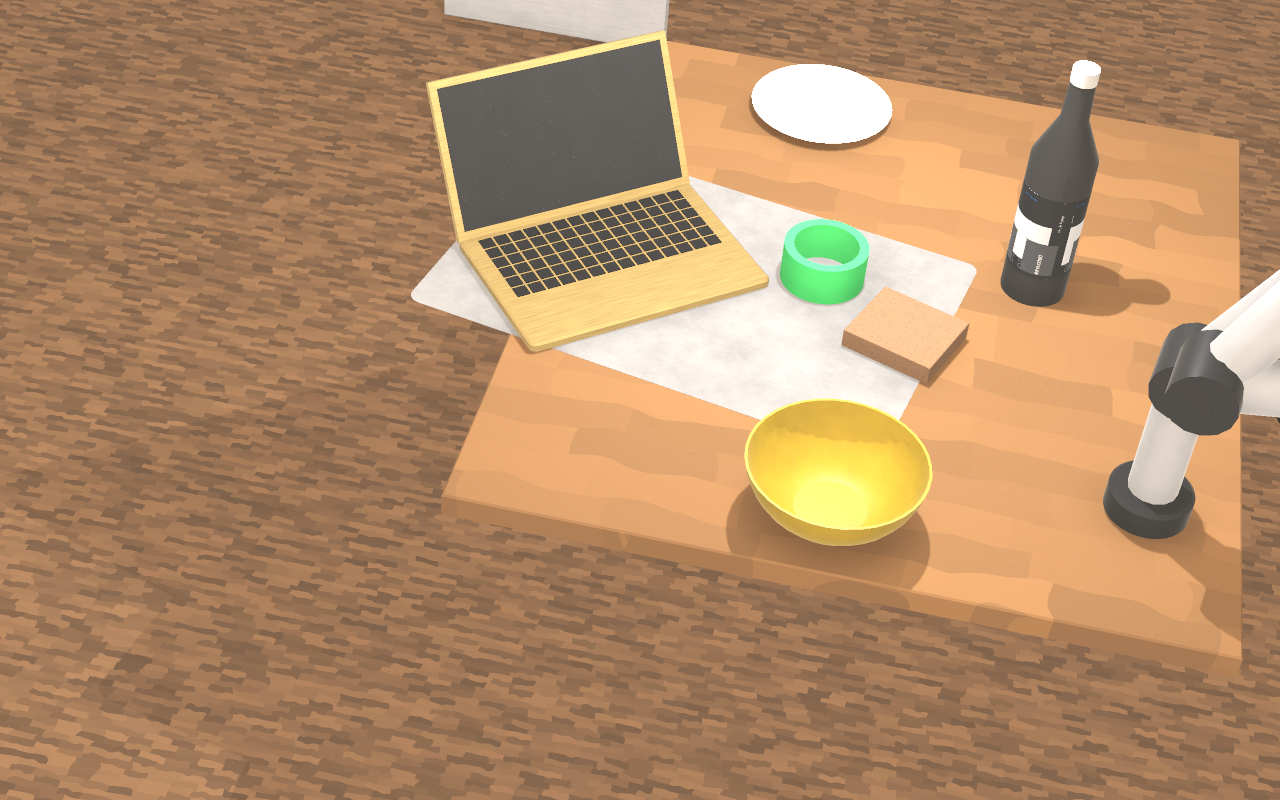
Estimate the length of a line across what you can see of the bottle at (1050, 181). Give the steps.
Actual span ~ 7.5 cm
Edges: (1025, 175), (1091, 191)
Span in the image = sqrt((1091 - 1025)**2 + (191 - 175)**2) = 68 px
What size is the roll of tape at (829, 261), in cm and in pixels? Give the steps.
Actual span ~ 9.7 cm
Edges: (782, 254), (865, 268)
Span in the image = sqrt((865 - 782)**2 + (268 - 254)**2) = 84 px
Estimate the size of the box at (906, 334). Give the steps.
Actual span ~ 11.4 cm
Edges: (859, 313), (950, 354)
Span in the image = sqrt((950 - 859)**2 + (354 - 313)**2) = 100 px
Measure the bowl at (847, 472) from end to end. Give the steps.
Actual span ~ 18.6 cm
Edges: (747, 472), (931, 472)
Span in the image = 931 - 747 = 184 px
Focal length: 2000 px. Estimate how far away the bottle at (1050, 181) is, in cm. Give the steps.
Depth = focal length * actual span / span in the image = 2000 * 7.5 / 68 = 220.6 cm
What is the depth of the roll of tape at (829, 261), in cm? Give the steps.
Depth = focal length * actual span / span in the image = 2000 * 9.7 / 84 = 231.0 cm
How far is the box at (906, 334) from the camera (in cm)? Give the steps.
Depth = focal length * actual span / span in the image = 2000 * 11.4 / 100 = 228.0 cm
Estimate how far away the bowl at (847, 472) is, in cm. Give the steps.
Depth = focal length * actual span / span in the image = 2000 * 18.6 / 184 = 202.2 cm
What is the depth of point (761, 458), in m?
2.045
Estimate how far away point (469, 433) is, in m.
2.099
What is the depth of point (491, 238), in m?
2.325
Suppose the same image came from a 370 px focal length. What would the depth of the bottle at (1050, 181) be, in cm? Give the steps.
Depth = focal length * actual span / span in the image = 370 * 7.5 / 68 = 40.8 cm
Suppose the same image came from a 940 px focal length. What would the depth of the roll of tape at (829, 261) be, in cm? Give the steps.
Depth = focal length * actual span / span in the image = 940 * 9.7 / 84 = 108.5 cm
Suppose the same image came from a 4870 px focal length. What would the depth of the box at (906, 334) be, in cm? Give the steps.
Depth = focal length * actual span / span in the image = 4870 * 11.4 / 100 = 555.2 cm
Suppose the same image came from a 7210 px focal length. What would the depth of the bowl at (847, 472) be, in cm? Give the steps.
Depth = focal length * actual span / span in the image = 7210 * 18.6 / 184 = 728.8 cm
